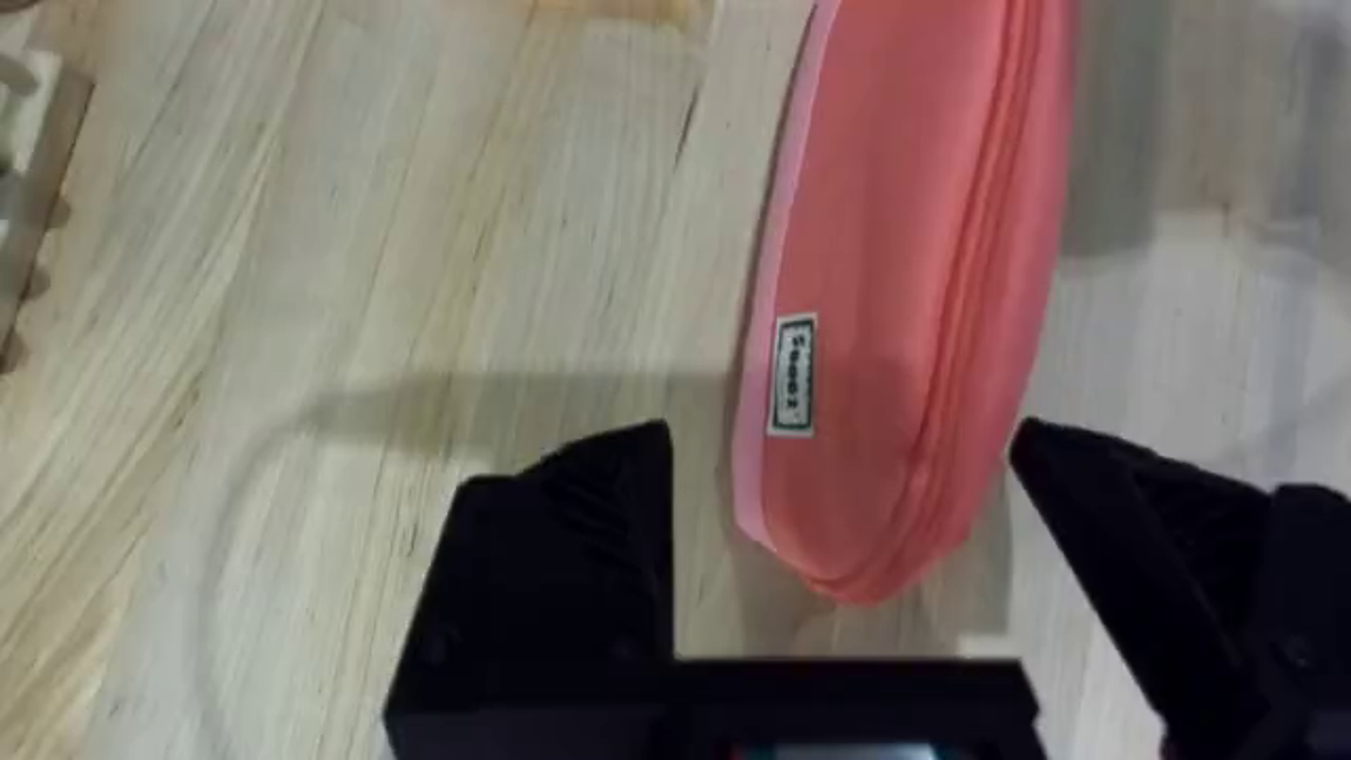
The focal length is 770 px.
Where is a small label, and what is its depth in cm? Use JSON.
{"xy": [794, 328], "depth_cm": 23.7}
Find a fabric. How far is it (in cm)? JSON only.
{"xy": [917, 199], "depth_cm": 20.0}
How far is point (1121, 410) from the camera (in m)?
0.284
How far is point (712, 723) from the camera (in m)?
0.089
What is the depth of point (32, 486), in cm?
24.9
